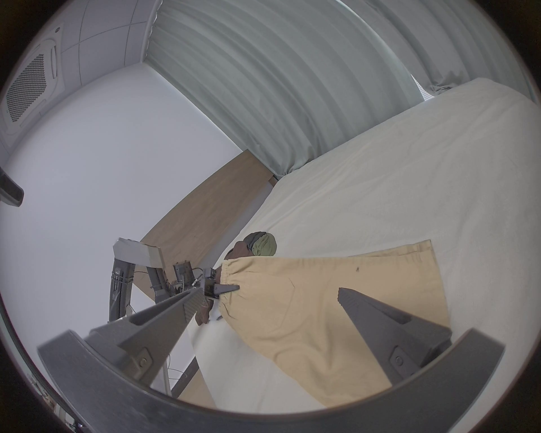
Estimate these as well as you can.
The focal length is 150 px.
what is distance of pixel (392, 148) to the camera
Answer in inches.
Around 17.2 in.

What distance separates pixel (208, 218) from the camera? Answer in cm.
Somewhere near 104.7 cm.

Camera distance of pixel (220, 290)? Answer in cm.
Roughly 34.8 cm.

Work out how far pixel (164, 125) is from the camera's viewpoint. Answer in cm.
It's about 101.9 cm away.

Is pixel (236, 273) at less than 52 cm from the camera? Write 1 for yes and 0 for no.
1

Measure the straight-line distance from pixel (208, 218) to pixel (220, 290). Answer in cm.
Just about 79.4 cm.

